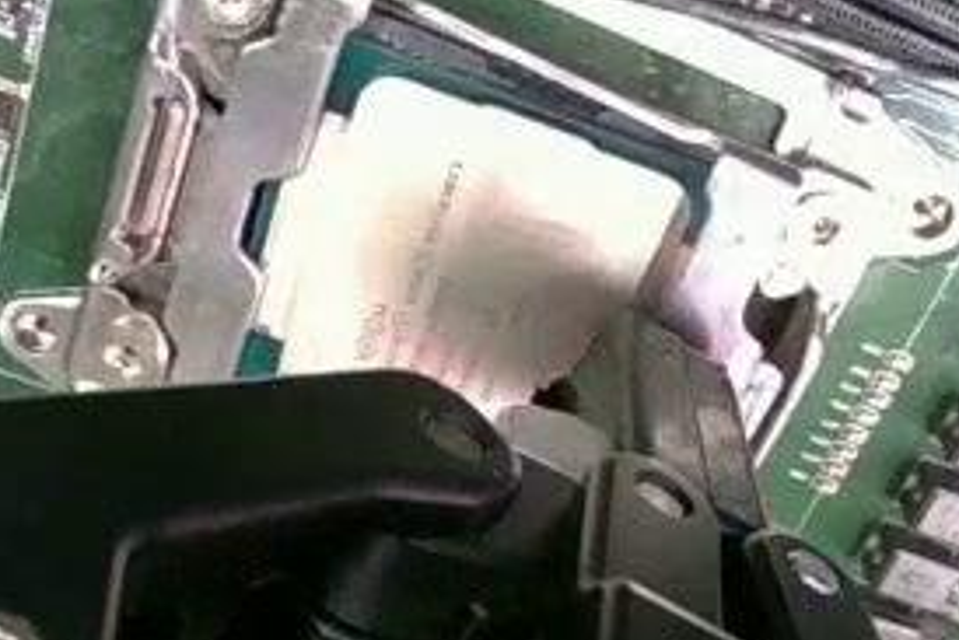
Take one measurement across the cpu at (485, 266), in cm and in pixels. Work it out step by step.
True size ~ 4.1 cm
Edges: (280, 203), (621, 308)
Size in the image = sqrt((621 - 280)**2 + (308 - 203)**2) = 357 px
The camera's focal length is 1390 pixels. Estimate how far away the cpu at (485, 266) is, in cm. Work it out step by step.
Depth = focal length * true size / size in the image = 1390 * 4.1 / 357 = 16.0 cm
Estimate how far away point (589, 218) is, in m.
0.155
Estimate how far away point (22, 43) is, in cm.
15.6
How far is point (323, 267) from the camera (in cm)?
16.1
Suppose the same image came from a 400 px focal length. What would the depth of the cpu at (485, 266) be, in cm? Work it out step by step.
Depth = focal length * true size / size in the image = 400 * 4.1 / 357 = 4.6 cm
